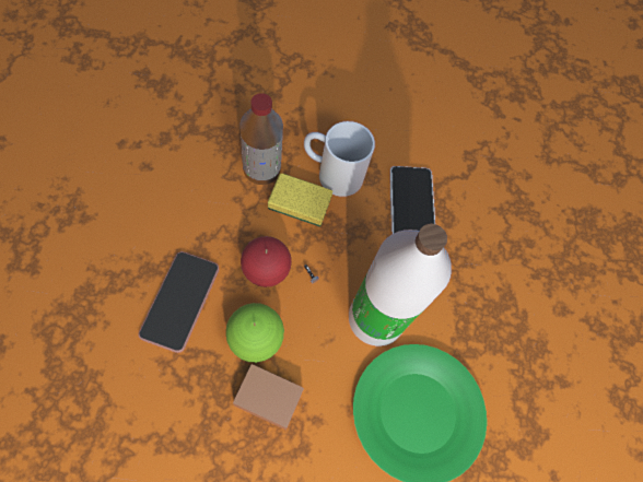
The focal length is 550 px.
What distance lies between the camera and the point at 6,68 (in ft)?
3.183

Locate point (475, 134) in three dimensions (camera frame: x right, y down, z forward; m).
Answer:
(0.282, -0.195, 1.009)

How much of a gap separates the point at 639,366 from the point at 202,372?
2.197 feet

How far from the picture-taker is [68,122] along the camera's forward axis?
93.8 centimetres

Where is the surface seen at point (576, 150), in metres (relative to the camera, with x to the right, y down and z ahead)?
(0.470, -0.167, 1.017)

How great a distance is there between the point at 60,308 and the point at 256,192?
35.0 centimetres

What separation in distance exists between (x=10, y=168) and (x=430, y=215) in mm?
699

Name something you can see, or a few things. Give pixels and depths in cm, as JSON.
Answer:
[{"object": "block", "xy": [268, 397], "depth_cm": 75.9}, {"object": "phone", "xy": [178, 302], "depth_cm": 82.4}, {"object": "plate", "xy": [420, 414], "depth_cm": 79.7}]

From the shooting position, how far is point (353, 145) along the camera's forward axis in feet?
3.009

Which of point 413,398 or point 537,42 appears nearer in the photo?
point 413,398

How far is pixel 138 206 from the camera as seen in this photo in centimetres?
88.9

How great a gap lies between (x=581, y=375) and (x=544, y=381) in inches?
2.43

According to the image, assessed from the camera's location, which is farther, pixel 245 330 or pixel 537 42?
pixel 537 42

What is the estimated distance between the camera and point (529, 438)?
2.633 feet

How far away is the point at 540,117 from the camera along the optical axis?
104.0 centimetres

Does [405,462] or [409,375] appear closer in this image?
[405,462]

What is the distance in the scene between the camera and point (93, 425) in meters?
0.752

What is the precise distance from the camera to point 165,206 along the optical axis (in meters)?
0.893
